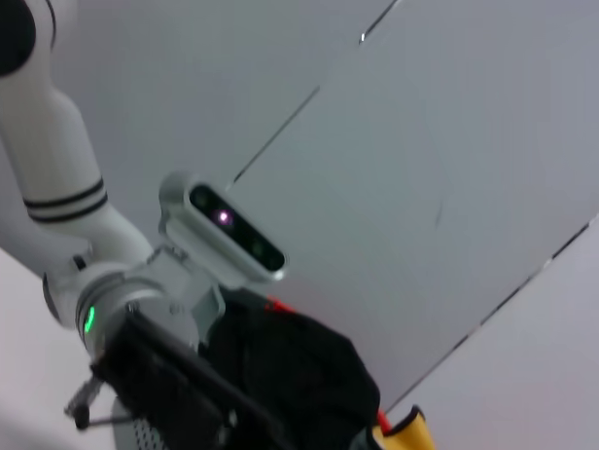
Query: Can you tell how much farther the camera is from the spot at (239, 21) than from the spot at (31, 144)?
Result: about 32.4 centimeters
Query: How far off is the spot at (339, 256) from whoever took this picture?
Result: about 85.9 centimeters
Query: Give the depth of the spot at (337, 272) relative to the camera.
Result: about 86.6 centimeters
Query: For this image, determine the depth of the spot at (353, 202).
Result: about 83.4 centimeters
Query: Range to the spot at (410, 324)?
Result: about 89.8 centimeters
